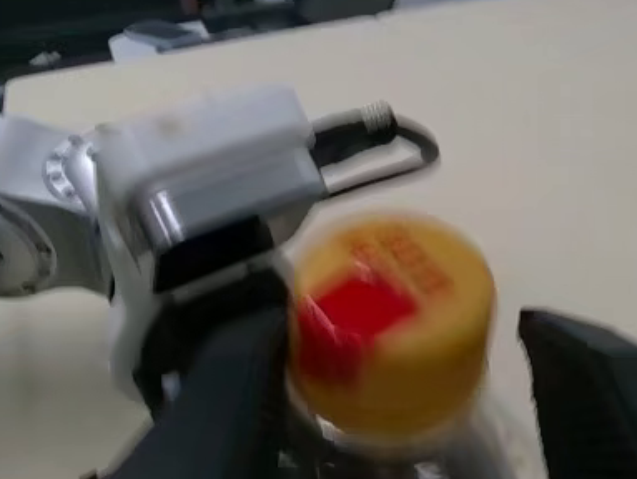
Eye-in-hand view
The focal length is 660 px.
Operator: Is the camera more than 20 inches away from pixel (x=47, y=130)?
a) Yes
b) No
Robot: b) No
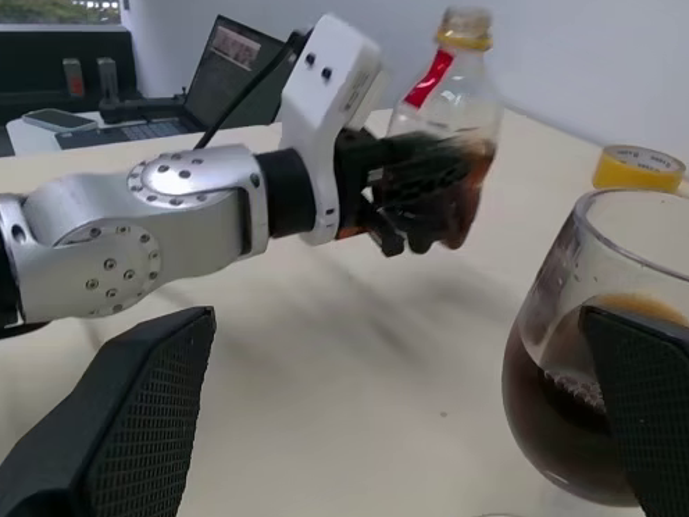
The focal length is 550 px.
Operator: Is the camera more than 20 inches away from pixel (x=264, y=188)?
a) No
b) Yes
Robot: a) No
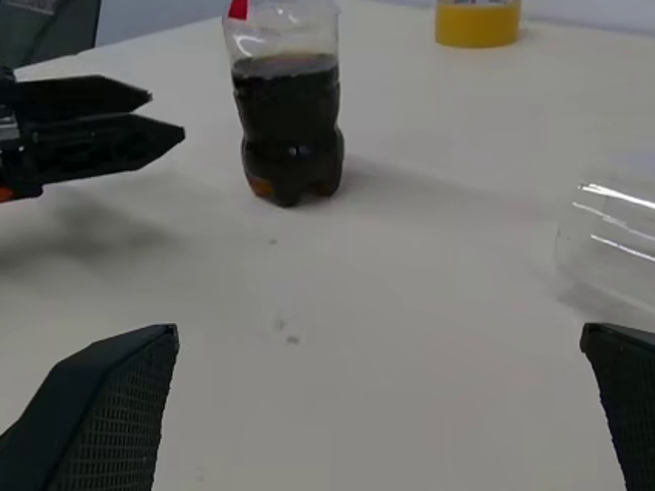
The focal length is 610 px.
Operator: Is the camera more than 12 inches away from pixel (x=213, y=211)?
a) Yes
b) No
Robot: a) Yes
